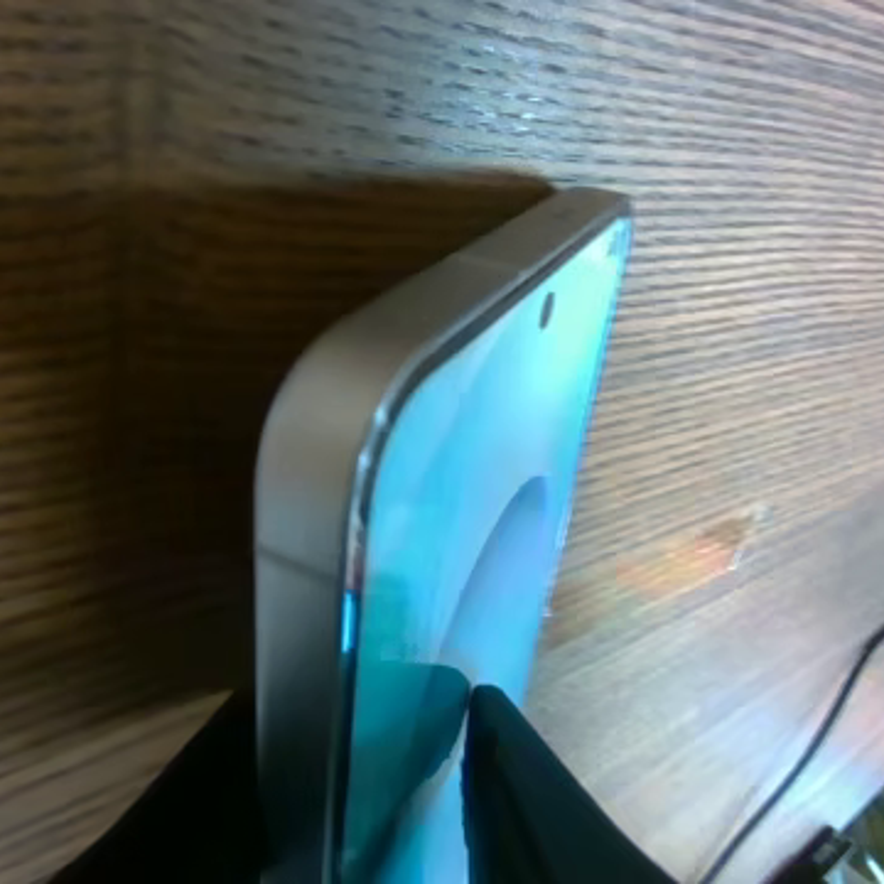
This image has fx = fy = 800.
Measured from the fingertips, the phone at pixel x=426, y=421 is 0.053 meters away.
